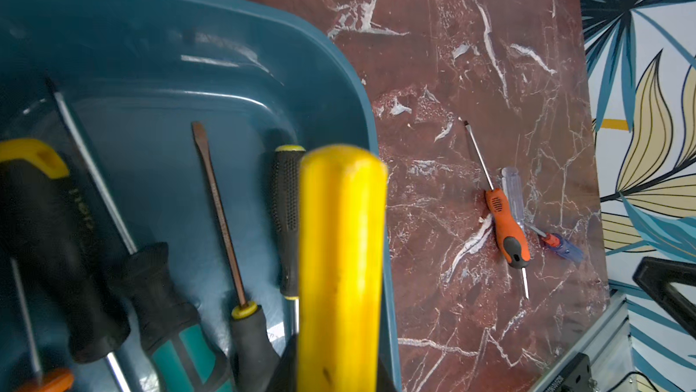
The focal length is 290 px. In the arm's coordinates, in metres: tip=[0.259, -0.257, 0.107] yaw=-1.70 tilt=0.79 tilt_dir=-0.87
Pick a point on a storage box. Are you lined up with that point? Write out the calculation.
Storage box: at (137, 31)
Where the gripper would land if lowered straight down: (247, 287)
Error right in the image ≈ -0.057 m
Error up in the image ≈ 0.105 m
Image right, in the arm's axes = (cos(yaw), sin(yaw)) = (cos(-1.70), sin(-1.70)) = (-0.129, -0.992)
Image up, in the arm's axes = (-sin(yaw), cos(yaw)) = (0.992, -0.129)
Move = error right * image right + error up * image up = -0.057 * (-0.129, -0.992) + 0.105 * (0.992, -0.129) = (0.112, 0.043) m
Goal = tip + move = (0.259, -0.257) + (0.112, 0.043) = (0.371, -0.214) m
Length of the move = sqrt(0.112^2 + 0.043^2) = 0.120 m
Lined up (within 0.02 m)? 0.120 >= 0.02, so no
